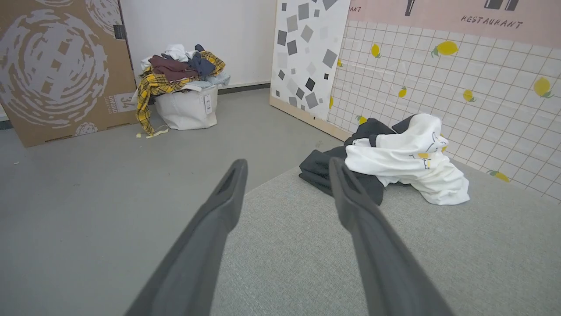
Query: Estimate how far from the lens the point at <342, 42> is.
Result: 108.5cm
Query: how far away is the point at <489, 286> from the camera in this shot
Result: 21.5cm
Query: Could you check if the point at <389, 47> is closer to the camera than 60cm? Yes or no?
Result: No
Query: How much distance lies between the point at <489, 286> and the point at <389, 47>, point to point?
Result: 97.5cm
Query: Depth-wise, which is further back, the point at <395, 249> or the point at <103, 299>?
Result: The point at <103, 299>
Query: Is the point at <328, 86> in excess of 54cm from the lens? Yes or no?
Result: Yes
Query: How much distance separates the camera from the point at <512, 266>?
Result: 23.3cm
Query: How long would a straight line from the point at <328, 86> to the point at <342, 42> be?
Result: 23.5cm
